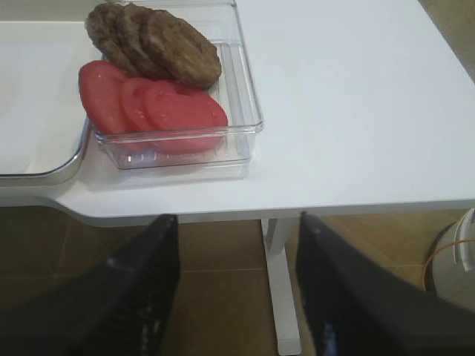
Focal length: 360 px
distance from fingertips to the red tomato slice at 101,79 (mm):
233
EE-frame vertical error the patty at 171,41 (mm):
58 up
lateral gap to the patty at 171,41 (mm):
64 left
the patty at 171,41 distance to camera (mm):
348
